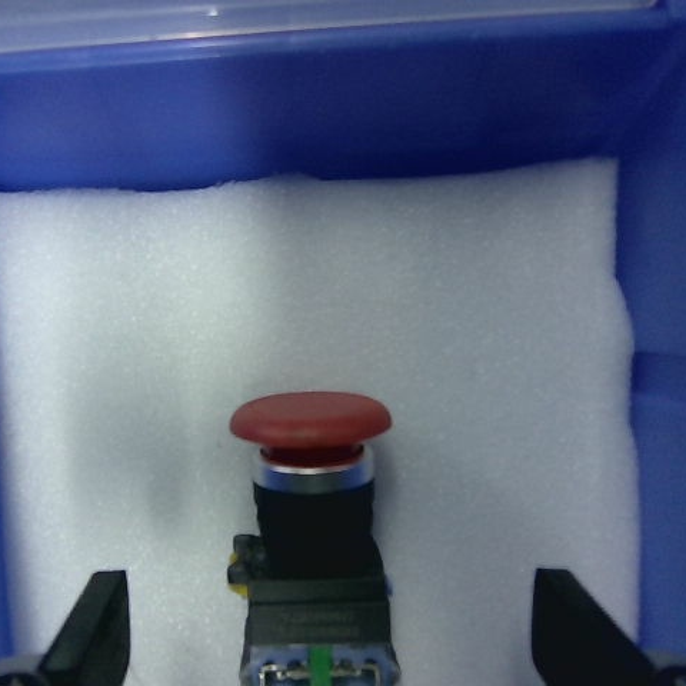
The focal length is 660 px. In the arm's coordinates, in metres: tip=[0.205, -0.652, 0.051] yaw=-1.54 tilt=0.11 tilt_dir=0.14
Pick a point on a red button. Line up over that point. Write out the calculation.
Red button: pixel (315, 428)
Going straight down, the gripper lands at: (336, 583)
Gap right in the picture ≈ -0.005 m
Gap up in the picture ≈ 0.039 m
Picture right, in the arm's axes = (cos(yaw), sin(yaw)) = (cos(-1.54), sin(-1.54)) = (0.031, -1.000)
Picture up, in the arm's axes = (-sin(yaw), cos(yaw)) = (1.000, 0.031)
Move = gap right × picture right + gap up × picture up = -0.005 × (0.031, -1.000) + 0.039 × (1.000, 0.031) = (0.039, 0.006) m
Target = tip + move = (0.205, -0.652) + (0.039, 0.006) = (0.244, -0.646) m
Length of the move = √(0.039² + 0.006²) = 0.039 m
Lined up to begin with (within 0.02 m)? 0.039 ≥ 0.02, so no
